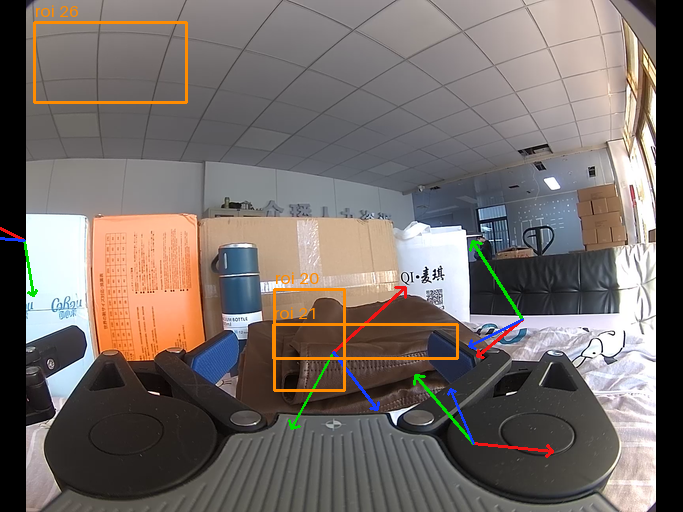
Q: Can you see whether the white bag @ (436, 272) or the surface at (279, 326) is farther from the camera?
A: the white bag @ (436, 272)
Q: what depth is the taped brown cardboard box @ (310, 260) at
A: 54.7 cm
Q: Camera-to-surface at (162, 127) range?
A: 261.3 cm
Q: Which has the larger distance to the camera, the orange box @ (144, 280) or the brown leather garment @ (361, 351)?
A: the orange box
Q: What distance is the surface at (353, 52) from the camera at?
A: 190.2 cm
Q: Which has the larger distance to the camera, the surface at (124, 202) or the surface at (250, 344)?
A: the surface at (124, 202)
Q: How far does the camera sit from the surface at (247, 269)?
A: 42.1 cm
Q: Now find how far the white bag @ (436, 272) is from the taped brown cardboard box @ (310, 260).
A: 33.2 cm
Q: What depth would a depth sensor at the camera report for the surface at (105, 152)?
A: 274.2 cm
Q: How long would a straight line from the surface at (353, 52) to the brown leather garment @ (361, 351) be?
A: 241.6 cm
